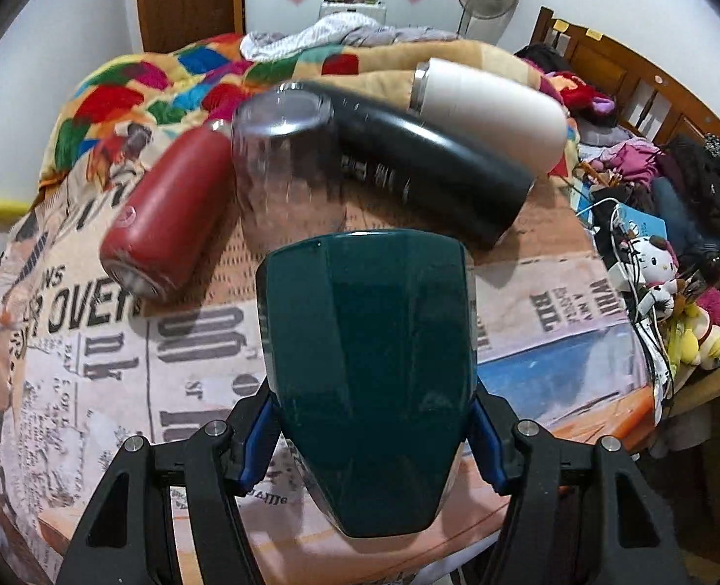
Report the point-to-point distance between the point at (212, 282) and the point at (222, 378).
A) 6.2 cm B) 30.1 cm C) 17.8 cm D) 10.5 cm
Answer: A
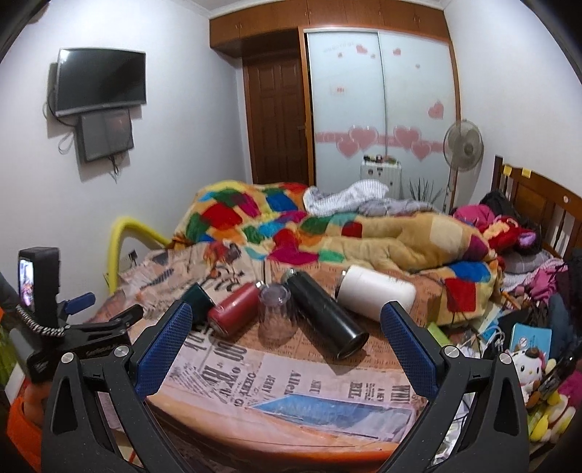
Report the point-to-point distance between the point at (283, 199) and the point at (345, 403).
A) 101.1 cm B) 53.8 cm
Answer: A
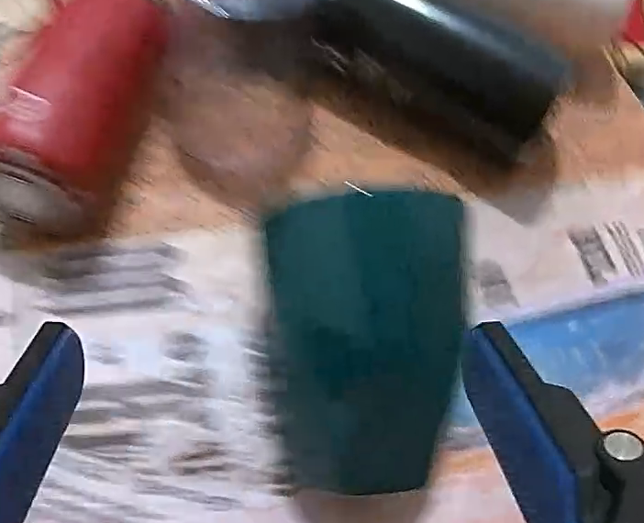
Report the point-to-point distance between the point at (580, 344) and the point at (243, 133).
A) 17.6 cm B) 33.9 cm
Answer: A
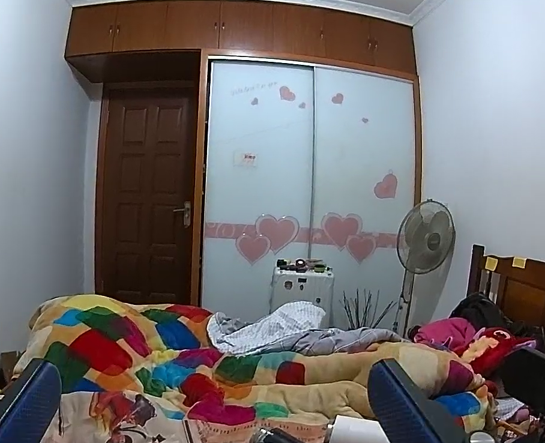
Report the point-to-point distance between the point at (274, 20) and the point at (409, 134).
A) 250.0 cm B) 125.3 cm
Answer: B
